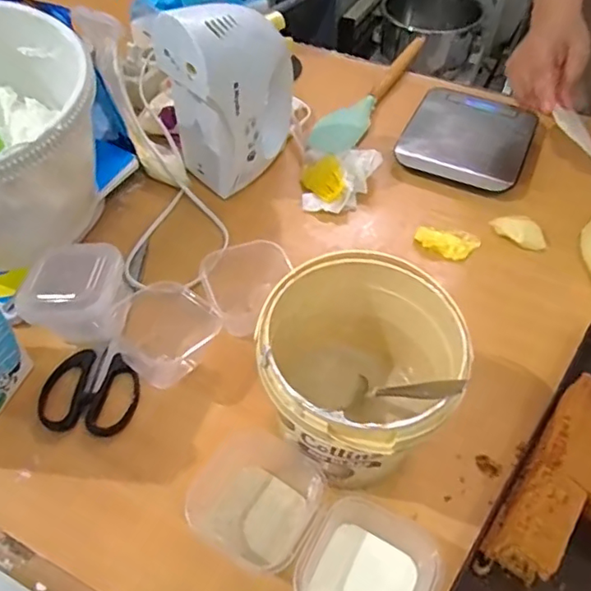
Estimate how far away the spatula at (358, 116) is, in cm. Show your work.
Edges: (306, 142), (424, 41)
Real size ~ 20.5 cm
Apparent size = sqrt((424 - 306)**2 + (142 - 41)**2) = 155 px
Focal length ~ 550 px
Depth = focal length * real size / apparent size = 550 * 20.5 / 155 = 72.7 cm
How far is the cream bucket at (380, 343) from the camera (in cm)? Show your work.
Edges: (286, 437), (442, 287)
Real size ~ 15.3 cm
Apparent size = sqrt((442 - 286)**2 + (437 - 287)**2) = 216 px
Depth = focal length * real size / apparent size = 550 * 15.3 / 216 = 39.0 cm
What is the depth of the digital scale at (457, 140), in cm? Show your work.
Edges: (407, 122), (526, 157)
Real size ~ 14.7 cm
Apparent size = sqrt((526 - 407)**2 + (157 - 122)**2) = 124 px
Depth = focal length * real size / apparent size = 550 * 14.7 / 124 = 65.2 cm
